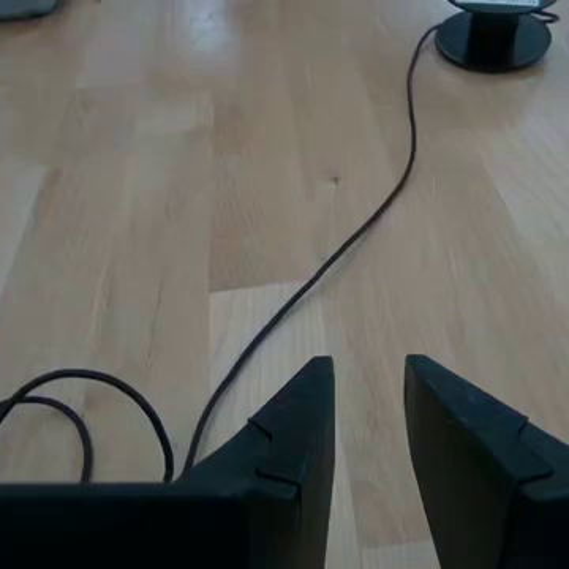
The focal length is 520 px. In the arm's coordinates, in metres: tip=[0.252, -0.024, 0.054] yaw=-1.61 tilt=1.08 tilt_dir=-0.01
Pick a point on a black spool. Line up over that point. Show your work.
Black spool: pixel (493, 38)
Going straight down, the gripper lands at: (364, 485)
Error right in the picture ≈ 0.090 m
Error up in the picture ≈ 0.258 m
Picture right, in the arm's axes = (cos(yaw), sin(yaw)) = (cos(-1.61), sin(-1.61)) = (-0.039, -0.999)
Picture up, in the arm's axes = (-sin(yaw), cos(yaw)) = (0.999, -0.039)
Move = error right × picture right + error up × picture up = 0.090 × (-0.039, -0.999) + 0.258 × (0.999, -0.039) = (0.254, -0.100) m
New position = tip + move = (0.252, -0.024) + (0.254, -0.100) = (0.506, -0.124) m
Length of the move = √(0.254² + (-0.100)²) = 0.273 m
Lined up before moving (within 0.02 m)? 0.273 ≥ 0.02, so no
